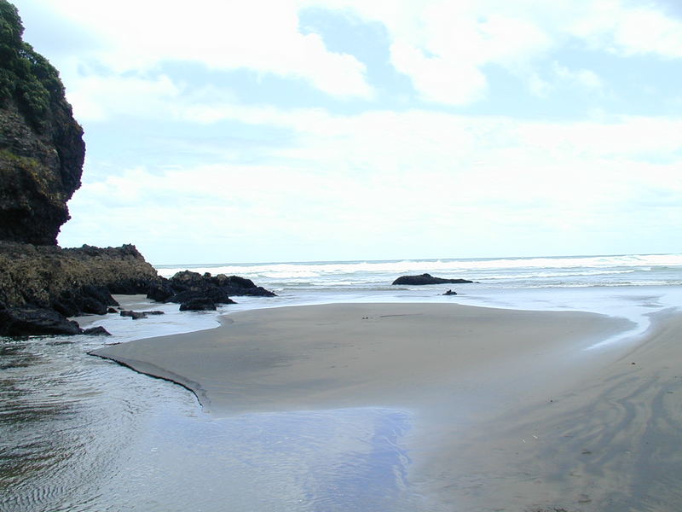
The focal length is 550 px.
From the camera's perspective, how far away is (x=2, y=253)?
58.7 feet

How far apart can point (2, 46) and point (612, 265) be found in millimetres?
54384

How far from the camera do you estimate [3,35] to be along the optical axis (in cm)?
2434

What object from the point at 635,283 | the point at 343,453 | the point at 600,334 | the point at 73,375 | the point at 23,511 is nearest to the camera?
the point at 23,511

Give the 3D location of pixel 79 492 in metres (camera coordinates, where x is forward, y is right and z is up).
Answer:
(3.40, -1.62, -1.46)

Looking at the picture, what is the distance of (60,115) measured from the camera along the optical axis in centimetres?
2809

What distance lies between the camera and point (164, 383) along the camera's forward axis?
6688mm

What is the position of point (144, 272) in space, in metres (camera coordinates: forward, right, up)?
(27.38, -9.77, -0.83)

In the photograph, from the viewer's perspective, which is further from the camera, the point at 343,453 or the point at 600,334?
the point at 600,334

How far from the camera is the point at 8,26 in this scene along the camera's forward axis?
965 inches

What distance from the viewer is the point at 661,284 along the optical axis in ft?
87.2

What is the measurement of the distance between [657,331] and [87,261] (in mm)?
22963

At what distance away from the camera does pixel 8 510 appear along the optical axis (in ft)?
10.3

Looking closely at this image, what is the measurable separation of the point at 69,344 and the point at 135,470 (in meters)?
6.86

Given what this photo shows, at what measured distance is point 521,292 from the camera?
24.1 m

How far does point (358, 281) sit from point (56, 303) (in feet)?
90.4

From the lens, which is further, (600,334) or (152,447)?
(600,334)

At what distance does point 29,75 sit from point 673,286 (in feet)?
102

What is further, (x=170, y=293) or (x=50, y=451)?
(x=170, y=293)

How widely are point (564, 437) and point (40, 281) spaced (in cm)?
1459

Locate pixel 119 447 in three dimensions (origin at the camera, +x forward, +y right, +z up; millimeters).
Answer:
(4254, -1709, -1478)

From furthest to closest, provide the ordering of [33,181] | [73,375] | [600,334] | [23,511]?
1. [33,181]
2. [600,334]
3. [73,375]
4. [23,511]

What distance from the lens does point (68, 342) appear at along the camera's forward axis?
32.6ft
